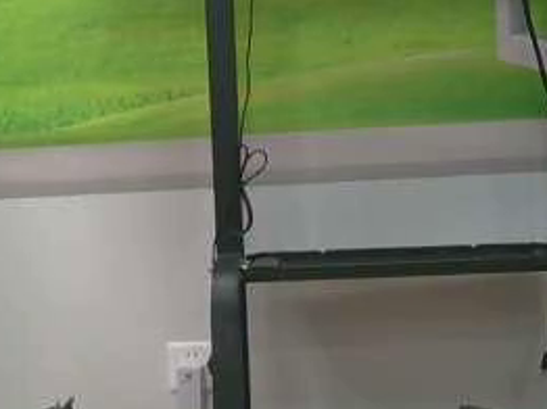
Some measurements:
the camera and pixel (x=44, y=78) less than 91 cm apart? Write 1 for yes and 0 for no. 0
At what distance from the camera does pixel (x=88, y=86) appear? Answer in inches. About 54 in
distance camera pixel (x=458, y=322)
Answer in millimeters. About 1352 mm
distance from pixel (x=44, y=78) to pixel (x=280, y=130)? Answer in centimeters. About 41 cm
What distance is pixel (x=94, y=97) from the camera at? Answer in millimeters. About 1377 mm
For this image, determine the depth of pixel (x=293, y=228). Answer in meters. About 1.37 m
